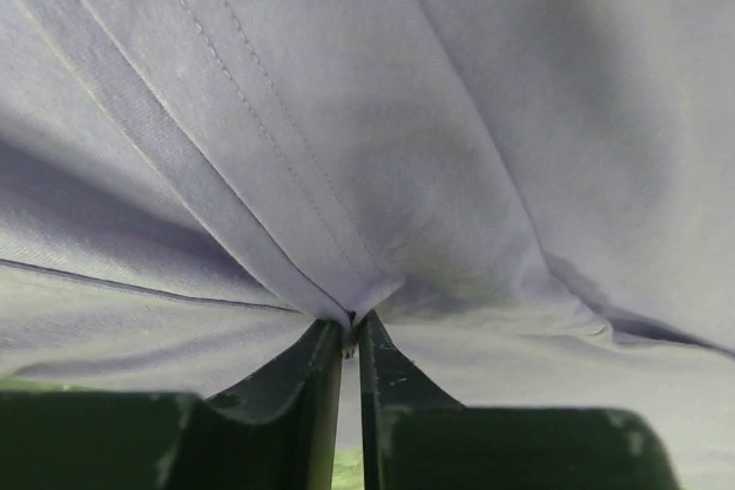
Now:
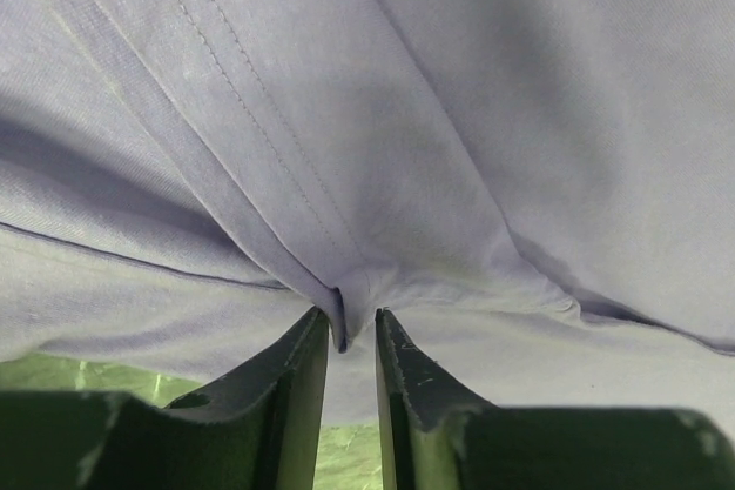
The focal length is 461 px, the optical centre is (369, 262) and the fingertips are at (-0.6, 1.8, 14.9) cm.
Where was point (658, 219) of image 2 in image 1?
[705, 228]
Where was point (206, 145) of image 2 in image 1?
[205, 157]
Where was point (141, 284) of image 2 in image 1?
[133, 305]
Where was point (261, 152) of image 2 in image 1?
[268, 161]
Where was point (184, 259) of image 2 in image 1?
[185, 283]
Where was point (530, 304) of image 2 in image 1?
[558, 327]
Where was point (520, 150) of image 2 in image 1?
[559, 156]
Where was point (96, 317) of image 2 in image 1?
[81, 341]
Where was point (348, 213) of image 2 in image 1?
[364, 225]
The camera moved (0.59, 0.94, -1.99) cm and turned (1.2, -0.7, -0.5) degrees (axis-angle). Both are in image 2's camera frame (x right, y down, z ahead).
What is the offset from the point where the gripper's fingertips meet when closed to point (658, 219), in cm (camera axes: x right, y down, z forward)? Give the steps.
In image 1: (705, 228)
Lens distortion: small
Without the rotation = (705, 228) rotated by (-1.2, 0.7, 0.5) degrees = (714, 240)
Disparity in x = 714 - 658 = 56 px
Pixels from centre = 714 - 369 = 345 px
Depth = (focal length * move right - pixels from centre * move ahead) / disparity = (461 * 0.59 - 345 * (-1.99)) / 56 = (271.99 - (-686.55)) / 56 = 958.54 / 56 = 17.1 cm
Right of the camera = (x - centre x) * depth / focal length = (658 - 369) * 17.1 / 461 = 10.7 cm
Down from the camera = (y - centre y) * depth / focal length = (219 - 262) * 17.1 / 461 = -1.6 cm
From the fingertips = (right, down, depth) - fingertips = (10.7, -1.6, 17.1) - (-0.6, 1.8, 14.9) = (11.3, -3.4, 2.2) cm
Would closing now pinch that exact spot? no
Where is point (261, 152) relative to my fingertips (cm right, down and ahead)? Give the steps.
In image 1: (268, 161)
Lens distortion: small
Without the rotation = (268, 161) rotated by (-1.2, 0.7, 0.5) degrees = (275, 170)
Disparity in y = 170 - 152 = 18 px
Pixels from centre = 170 - 262 = -92 px
Depth = (focal length * move down - pixels from centre * move ahead) / disparity = (461 * 0.94 - (-92) * (-1.99)) / 18 = (433.34 - 183.08) / 18 = 250.26 / 18 = 13.9 cm
Right of the camera = (x - centre x) * depth / focal length = (261 - 369) * 13.9 / 461 = -3.3 cm
Down from the camera = (y - centre y) * depth / focal length = (152 - 262) * 13.9 / 461 = -3.3 cm
From the fingertips = (right, down, depth) - fingertips = (-3.3, -3.3, 13.9) - (-0.6, 1.8, 14.9) = (-2.7, -5.1, -1.0) cm
Would closing now pinch that exact spot? no
